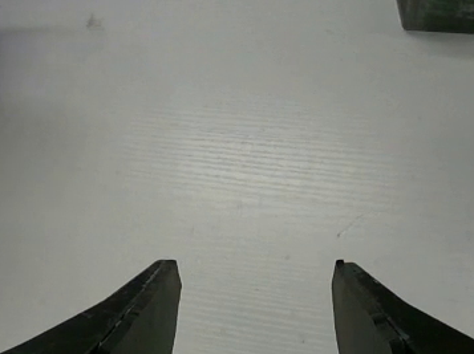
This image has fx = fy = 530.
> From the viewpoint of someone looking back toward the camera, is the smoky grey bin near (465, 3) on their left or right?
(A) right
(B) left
B
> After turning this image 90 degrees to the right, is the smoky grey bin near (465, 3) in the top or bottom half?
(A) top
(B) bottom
B
